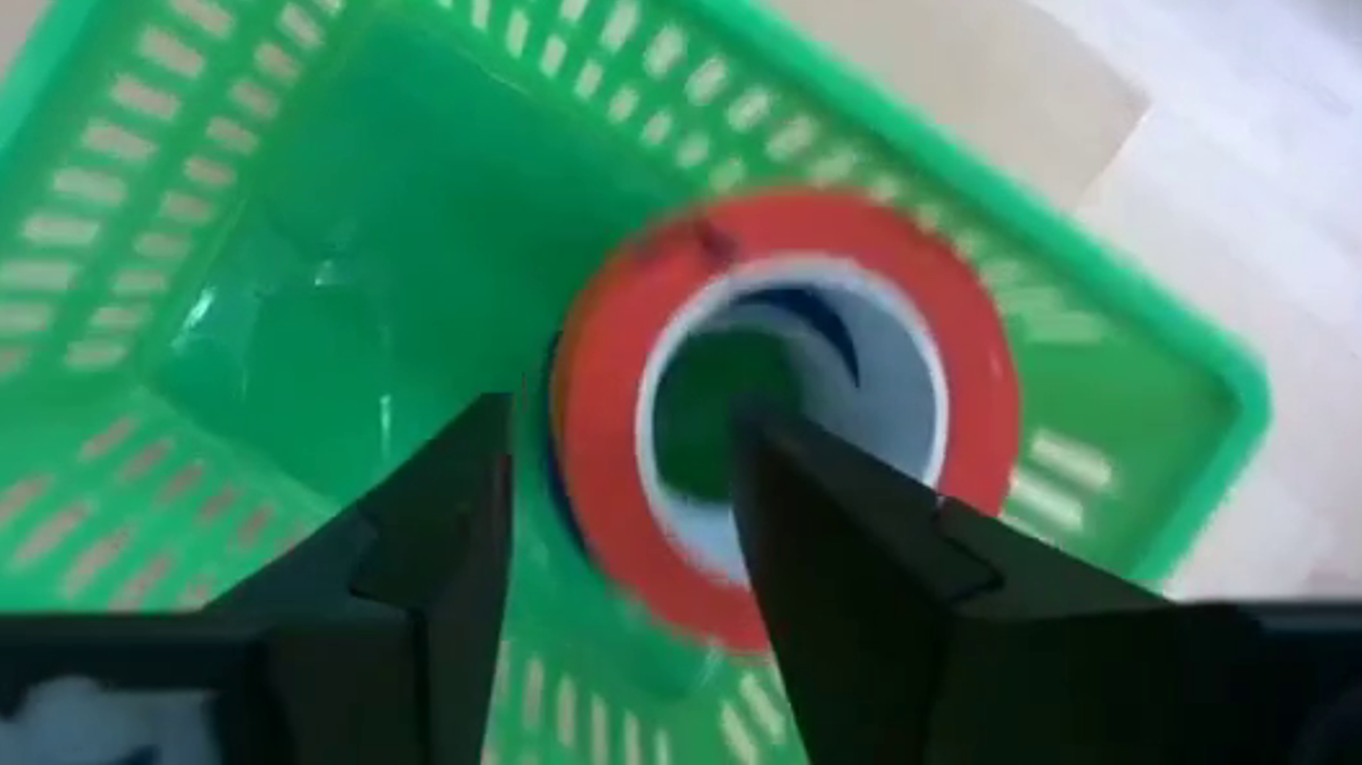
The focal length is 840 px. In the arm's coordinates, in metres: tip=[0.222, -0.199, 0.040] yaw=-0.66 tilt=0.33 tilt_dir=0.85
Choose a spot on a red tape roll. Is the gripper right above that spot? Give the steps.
Red tape roll: pixel (603, 388)
Spot straight below the gripper: (640, 441)
Error right in the picture ≈ -0.006 m
Error up in the picture ≈ 0.007 m
Picture right, in the arm's axes = (cos(yaw), sin(yaw)) = (cos(-0.66), sin(-0.66)) = (0.790, -0.613)
Picture up, in the arm's axes = (-sin(yaw), cos(yaw)) = (0.613, 0.790)
Move = error right × picture right + error up × picture up = -0.006 × (0.790, -0.613) + 0.007 × (0.613, 0.790) = (0.000, 0.009) m
New position = tip + move = (0.222, -0.199) + (0.000, 0.009) = (0.222, -0.190) m
Distance to move = √(0.000² + 0.009²) = 0.009 m
Lined up (within 0.02 m)? 0.009 < 0.02, so yes
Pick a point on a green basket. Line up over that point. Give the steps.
Green basket: pixel (257, 223)
Spot straight below the gripper: (640, 441)
Error right in the picture ≈ -0.065 m
Error up in the picture ≈ 0.030 m
Picture right, in the arm's axes = (cos(yaw), sin(yaw)) = (cos(-0.66), sin(-0.66)) = (0.790, -0.613)
Picture up, in the arm's axes = (-sin(yaw), cos(yaw)) = (0.613, 0.790)
Move = error right × picture right + error up × picture up = -0.065 × (0.790, -0.613) + 0.030 × (0.613, 0.790) = (-0.033, 0.064) m
New position = tip + move = (0.222, -0.199) + (-0.033, 0.064) = (0.189, -0.135) m
Distance to move = √((-0.033)² + 0.064²) = 0.072 m
Lined up already (within 0.02 m)? 0.072 ≥ 0.02, so no
